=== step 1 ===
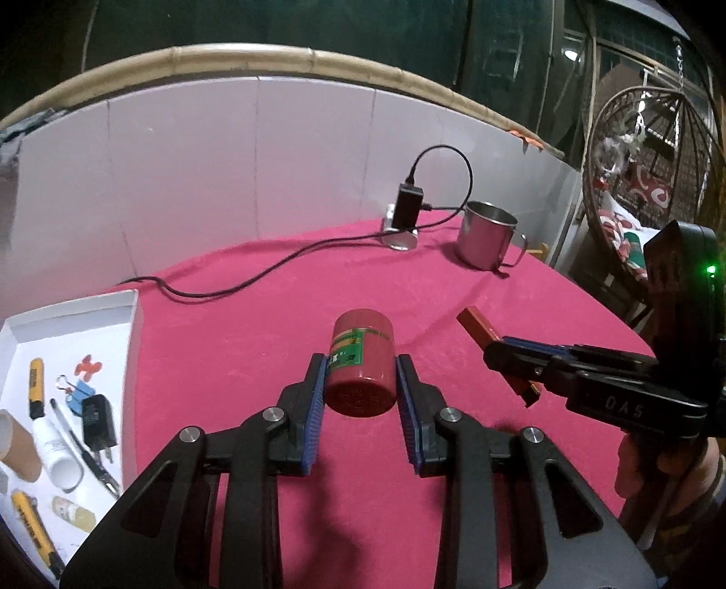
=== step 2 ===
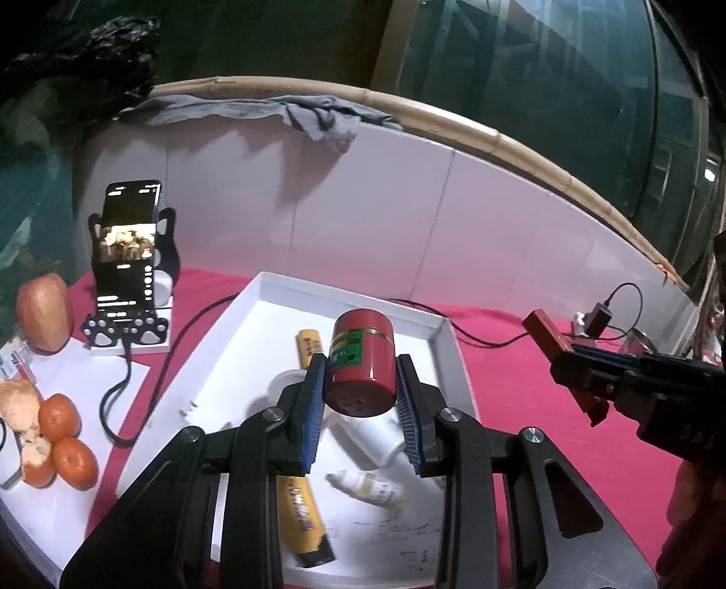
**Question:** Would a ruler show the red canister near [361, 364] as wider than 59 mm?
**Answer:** Nope

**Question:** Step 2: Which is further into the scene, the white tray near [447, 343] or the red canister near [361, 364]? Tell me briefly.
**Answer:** It would be the white tray.

